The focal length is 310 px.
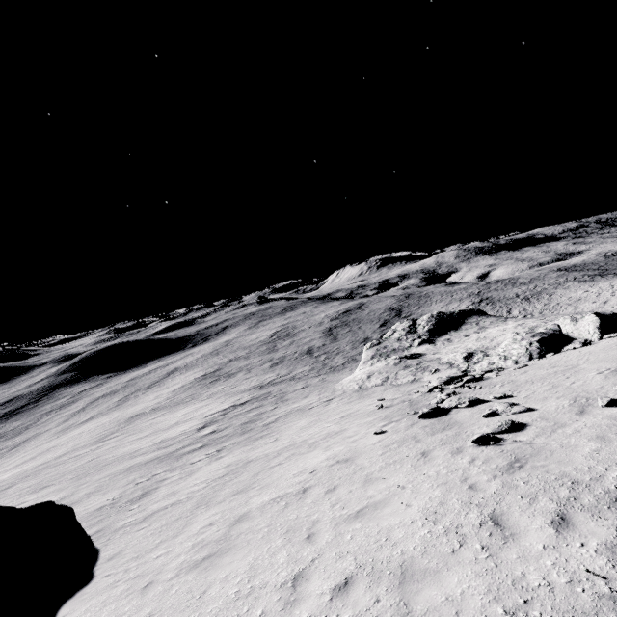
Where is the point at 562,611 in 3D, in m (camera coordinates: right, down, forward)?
(3.35, 3.99, 4.06)

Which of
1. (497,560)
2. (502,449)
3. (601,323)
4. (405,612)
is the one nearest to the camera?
(405,612)

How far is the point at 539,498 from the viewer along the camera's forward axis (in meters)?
6.36

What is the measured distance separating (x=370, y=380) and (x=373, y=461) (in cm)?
1984

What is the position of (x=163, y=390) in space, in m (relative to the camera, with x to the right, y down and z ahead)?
(-30.19, 17.15, 64.19)

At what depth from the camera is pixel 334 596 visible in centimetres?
542

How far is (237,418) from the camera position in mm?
28469

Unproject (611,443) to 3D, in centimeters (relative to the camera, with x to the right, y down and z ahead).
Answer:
(742, 332, 755)

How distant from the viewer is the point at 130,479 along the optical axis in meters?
18.5

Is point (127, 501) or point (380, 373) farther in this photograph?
point (380, 373)

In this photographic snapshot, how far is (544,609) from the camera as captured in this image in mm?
4152

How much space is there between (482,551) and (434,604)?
4.57 feet

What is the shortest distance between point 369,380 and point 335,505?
74.0ft

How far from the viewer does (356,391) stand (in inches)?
1114

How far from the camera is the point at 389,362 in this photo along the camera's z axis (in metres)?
32.9

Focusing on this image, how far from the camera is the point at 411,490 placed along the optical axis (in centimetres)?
823

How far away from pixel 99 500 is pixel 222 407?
20.4 meters

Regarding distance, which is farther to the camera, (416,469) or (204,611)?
(416,469)

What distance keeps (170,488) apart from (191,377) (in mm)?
58197

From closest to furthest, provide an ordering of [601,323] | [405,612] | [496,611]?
[496,611] → [405,612] → [601,323]

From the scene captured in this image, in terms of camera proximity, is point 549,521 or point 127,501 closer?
point 549,521

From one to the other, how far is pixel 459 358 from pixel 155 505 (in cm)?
2492

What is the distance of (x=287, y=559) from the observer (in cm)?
688
